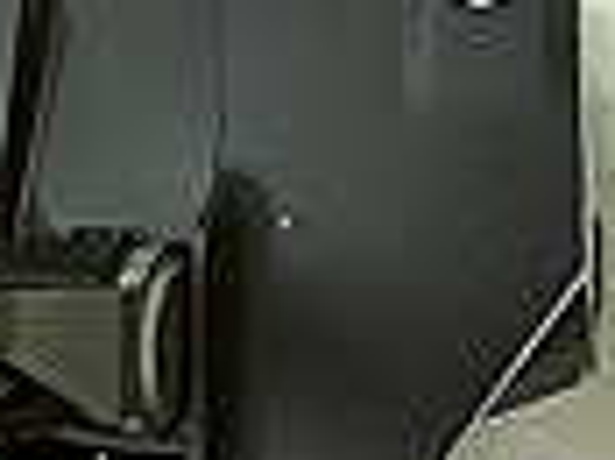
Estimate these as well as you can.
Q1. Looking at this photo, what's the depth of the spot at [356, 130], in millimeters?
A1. 429 millimeters

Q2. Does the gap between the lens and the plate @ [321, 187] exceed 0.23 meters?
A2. yes

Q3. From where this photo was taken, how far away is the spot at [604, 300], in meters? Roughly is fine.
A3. 0.66 meters

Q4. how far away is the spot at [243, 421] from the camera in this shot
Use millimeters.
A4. 414 millimeters

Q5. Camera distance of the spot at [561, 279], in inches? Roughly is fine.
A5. 16 inches

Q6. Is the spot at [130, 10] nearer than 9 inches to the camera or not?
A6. no

